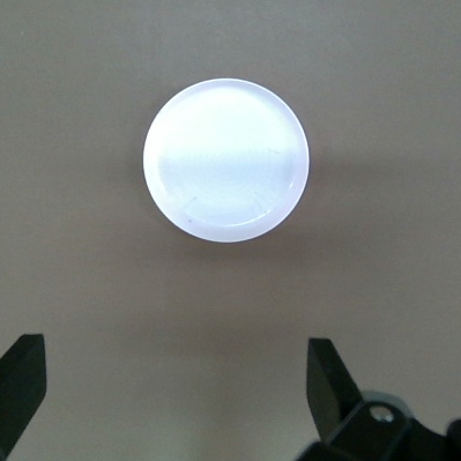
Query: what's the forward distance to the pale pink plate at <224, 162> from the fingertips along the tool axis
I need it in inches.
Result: That'd be 13.9 inches.
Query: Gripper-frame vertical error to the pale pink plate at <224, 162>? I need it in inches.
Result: It's 1.8 inches up in the gripper's frame.
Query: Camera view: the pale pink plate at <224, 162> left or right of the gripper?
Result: It's right for the pale pink plate at <224, 162>.
